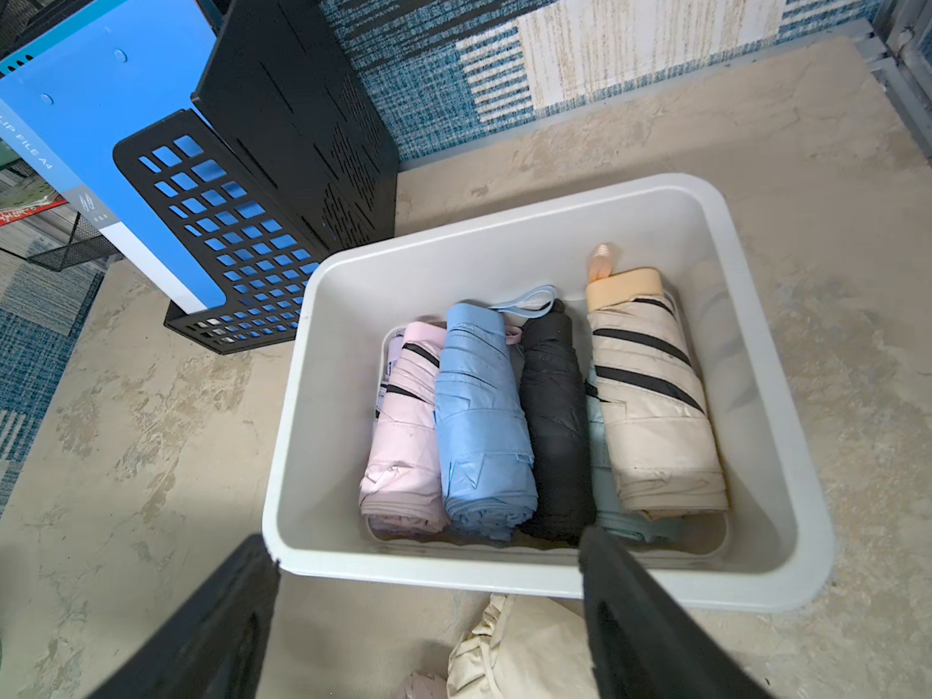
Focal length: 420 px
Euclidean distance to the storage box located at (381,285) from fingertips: 28 centimetres.
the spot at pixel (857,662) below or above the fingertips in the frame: Below.
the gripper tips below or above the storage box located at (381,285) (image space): Below.
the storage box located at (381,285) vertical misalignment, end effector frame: Down: 5 centimetres.
